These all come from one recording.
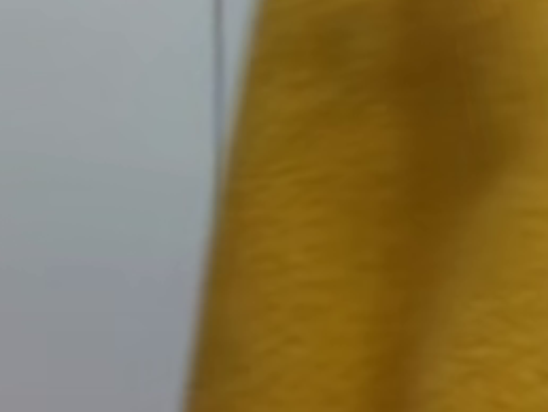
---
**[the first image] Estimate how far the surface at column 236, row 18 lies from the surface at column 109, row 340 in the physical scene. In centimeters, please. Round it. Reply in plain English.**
I get 18 cm.

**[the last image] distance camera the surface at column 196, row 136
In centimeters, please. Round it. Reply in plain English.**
Estimated at 60 cm.

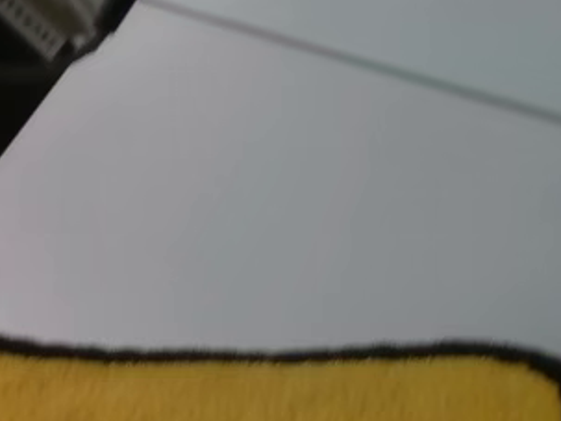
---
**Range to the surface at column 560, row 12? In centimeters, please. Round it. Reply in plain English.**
The surface at column 560, row 12 sits about 62 cm away.

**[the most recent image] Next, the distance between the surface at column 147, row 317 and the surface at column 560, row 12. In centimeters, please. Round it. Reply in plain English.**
My estimate is 28 cm.

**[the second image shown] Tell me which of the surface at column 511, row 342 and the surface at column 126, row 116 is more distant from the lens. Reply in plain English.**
I'd go with the surface at column 126, row 116.

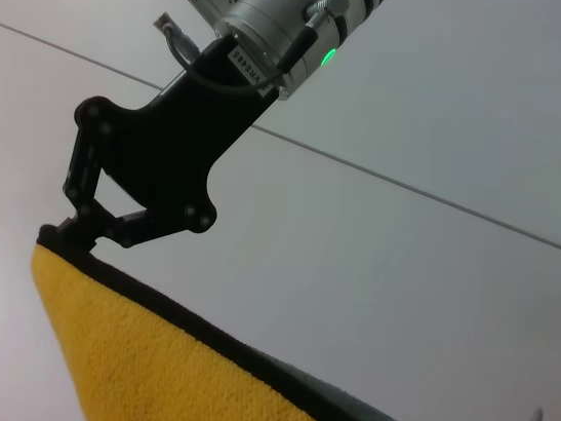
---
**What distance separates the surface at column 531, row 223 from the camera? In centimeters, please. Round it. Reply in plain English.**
Estimated at 55 cm.

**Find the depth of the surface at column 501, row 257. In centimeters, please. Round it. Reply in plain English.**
54 cm or so.

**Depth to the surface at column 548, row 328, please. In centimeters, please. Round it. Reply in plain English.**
The surface at column 548, row 328 sits about 50 cm away.

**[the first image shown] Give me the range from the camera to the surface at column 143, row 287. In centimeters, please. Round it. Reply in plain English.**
Around 57 cm.

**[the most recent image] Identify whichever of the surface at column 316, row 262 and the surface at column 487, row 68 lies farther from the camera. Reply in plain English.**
The surface at column 487, row 68 lies farther out.

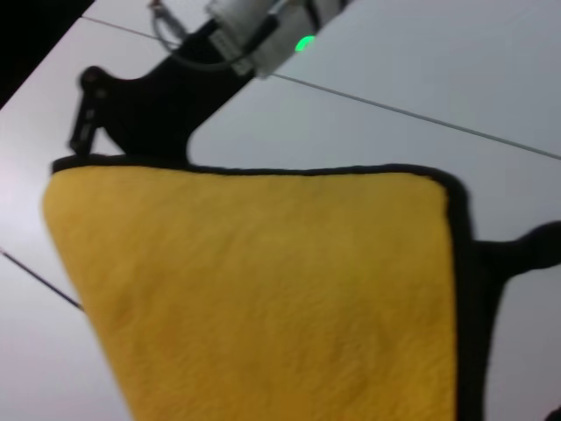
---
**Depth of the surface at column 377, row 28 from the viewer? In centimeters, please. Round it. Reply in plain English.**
64 cm, roughly.

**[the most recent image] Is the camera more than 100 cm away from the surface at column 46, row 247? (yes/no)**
No.

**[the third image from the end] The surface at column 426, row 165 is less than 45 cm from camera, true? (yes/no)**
No.

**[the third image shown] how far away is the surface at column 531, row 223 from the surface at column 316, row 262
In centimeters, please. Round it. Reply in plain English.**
Just about 19 cm.

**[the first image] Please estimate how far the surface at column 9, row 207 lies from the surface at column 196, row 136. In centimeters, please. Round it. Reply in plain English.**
Around 11 cm, point to point.

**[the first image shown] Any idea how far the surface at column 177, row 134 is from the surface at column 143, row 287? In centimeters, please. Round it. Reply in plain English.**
Around 8 cm.

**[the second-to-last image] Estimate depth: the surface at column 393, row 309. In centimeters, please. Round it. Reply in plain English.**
The surface at column 393, row 309 sits about 52 cm away.

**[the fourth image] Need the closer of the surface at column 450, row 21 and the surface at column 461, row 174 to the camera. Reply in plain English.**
It's the surface at column 461, row 174.

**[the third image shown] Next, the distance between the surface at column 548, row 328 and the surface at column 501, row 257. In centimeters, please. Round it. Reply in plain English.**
Around 7 cm, point to point.

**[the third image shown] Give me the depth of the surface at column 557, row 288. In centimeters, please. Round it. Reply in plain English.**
About 52 cm from the camera.

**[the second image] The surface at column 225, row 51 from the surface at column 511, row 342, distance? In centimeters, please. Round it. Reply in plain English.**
About 25 cm.

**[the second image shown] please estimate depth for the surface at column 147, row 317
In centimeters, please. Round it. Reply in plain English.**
58 cm from the camera.

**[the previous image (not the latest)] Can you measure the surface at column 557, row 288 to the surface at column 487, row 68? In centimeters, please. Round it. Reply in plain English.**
Somewhere around 25 cm.

